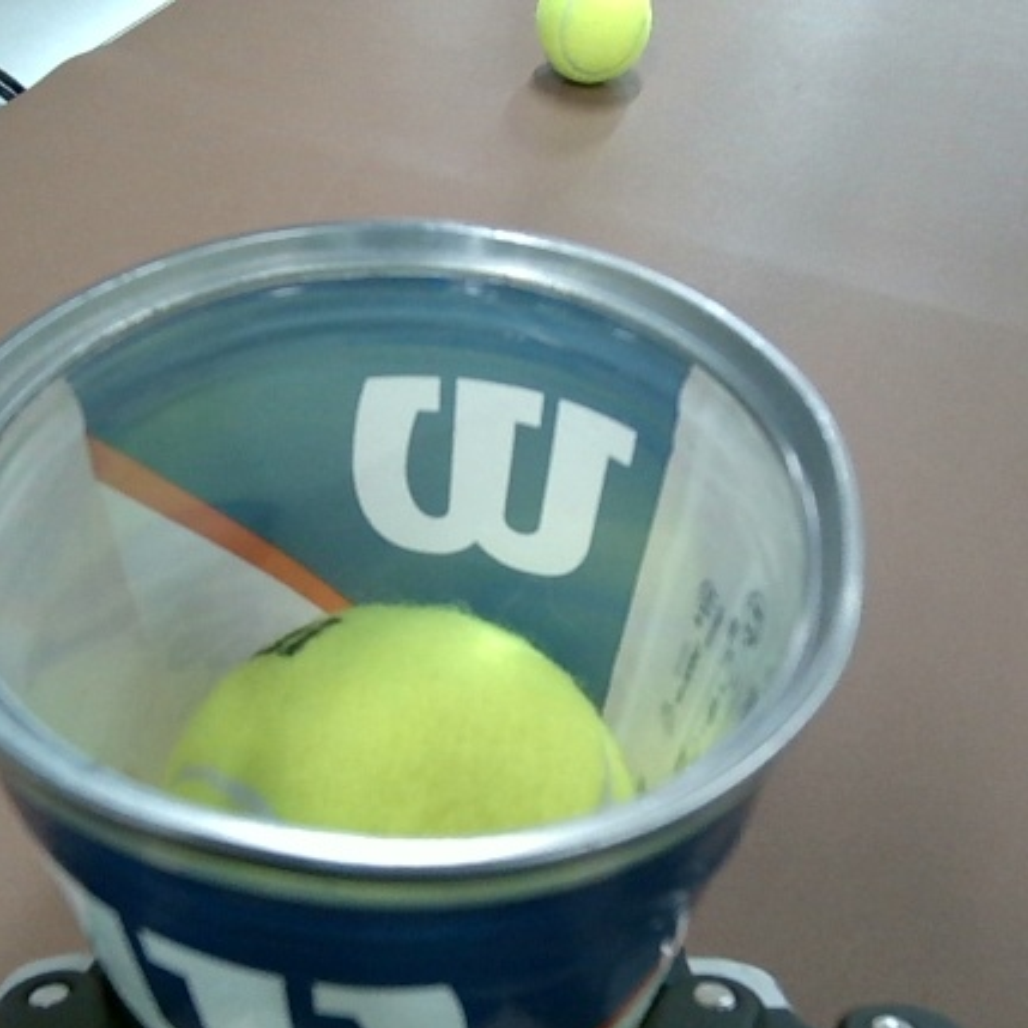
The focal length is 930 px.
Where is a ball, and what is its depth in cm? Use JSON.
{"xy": [391, 717], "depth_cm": 14.3}
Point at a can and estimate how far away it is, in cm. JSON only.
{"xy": [274, 430], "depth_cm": 13.3}
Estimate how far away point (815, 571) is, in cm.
9.3
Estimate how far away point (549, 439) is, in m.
0.132
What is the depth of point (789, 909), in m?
0.257
